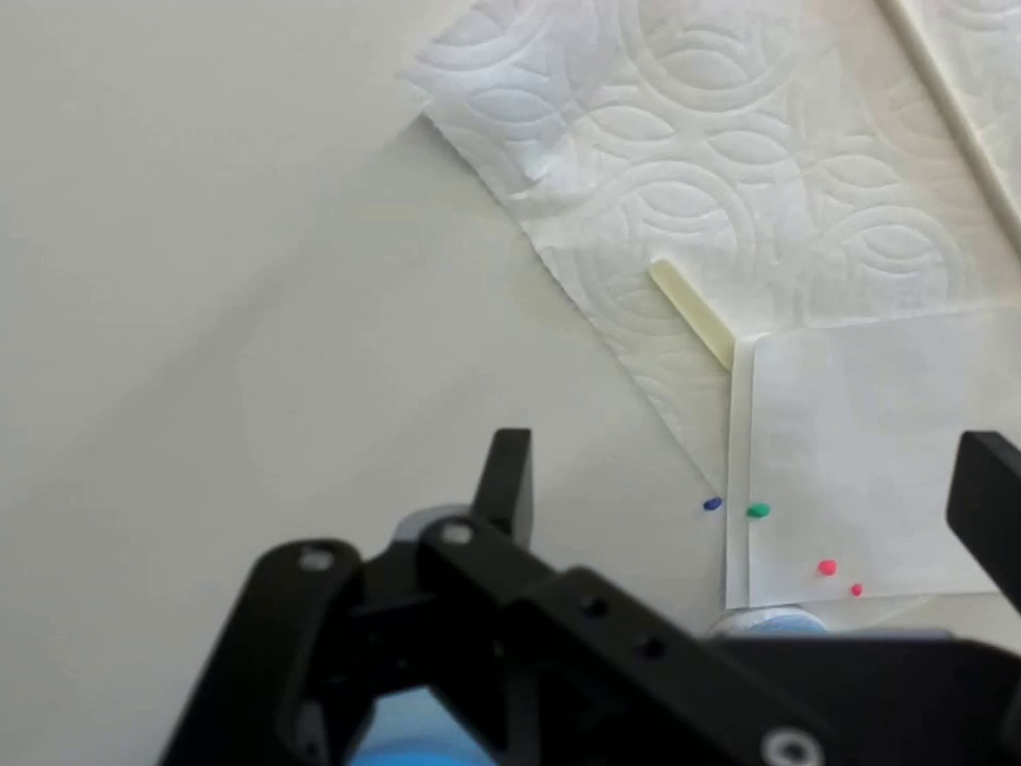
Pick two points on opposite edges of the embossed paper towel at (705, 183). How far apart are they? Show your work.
True size: about 12.5 cm
Opposite edges: (553, 273), (909, 64)
Size in the image = sqrt((909 - 553)^2 + (273 - 64)^2) = 413 px
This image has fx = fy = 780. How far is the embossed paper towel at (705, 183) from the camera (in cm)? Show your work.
Depth = focal length * true size / size in the image = 780 * 12.5 / 413 = 23.6 cm
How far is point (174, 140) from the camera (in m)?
0.23
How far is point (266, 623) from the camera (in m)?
0.10
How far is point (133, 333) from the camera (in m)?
0.26
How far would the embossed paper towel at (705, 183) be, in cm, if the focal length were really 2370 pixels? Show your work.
Depth = focal length * true size / size in the image = 2370 * 12.5 / 413 = 71.7 cm
